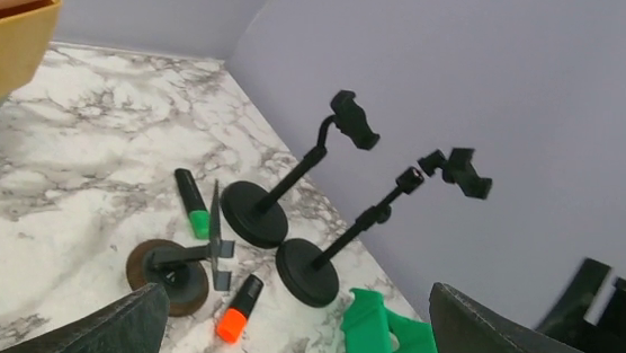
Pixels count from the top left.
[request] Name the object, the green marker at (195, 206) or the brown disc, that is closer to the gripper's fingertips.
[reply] The brown disc
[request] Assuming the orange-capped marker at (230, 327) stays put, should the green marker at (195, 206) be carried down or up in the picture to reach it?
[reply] Down
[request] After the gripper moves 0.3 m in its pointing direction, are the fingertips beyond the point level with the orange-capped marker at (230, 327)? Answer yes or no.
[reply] Yes
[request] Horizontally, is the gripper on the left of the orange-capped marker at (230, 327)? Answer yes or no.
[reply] No
